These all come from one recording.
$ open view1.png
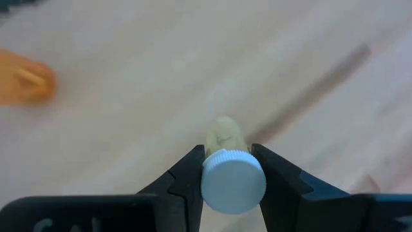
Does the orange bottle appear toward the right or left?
left
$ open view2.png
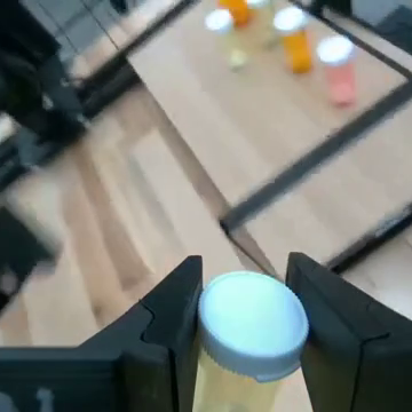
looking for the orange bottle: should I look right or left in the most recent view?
right
